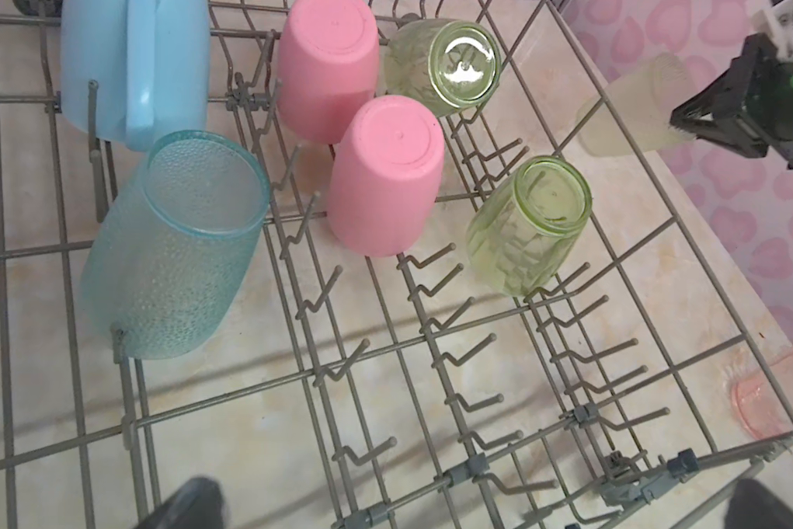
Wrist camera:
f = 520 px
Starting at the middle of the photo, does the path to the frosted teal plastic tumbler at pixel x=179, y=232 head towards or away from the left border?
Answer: Towards
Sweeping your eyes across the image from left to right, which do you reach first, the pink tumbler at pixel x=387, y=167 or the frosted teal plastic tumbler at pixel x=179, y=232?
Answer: The frosted teal plastic tumbler
